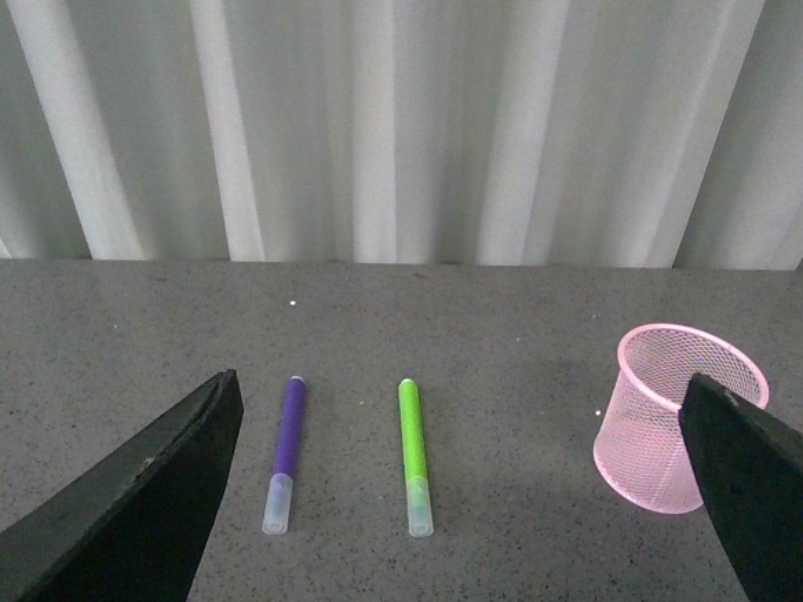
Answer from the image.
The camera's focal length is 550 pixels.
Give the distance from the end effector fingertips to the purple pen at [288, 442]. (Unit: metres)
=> ~0.331 meters.
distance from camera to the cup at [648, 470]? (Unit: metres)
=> ~0.359 meters.
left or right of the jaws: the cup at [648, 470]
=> Right.
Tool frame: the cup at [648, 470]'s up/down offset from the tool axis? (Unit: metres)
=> 0.219 meters down.
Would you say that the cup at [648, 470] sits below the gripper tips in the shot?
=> Yes.
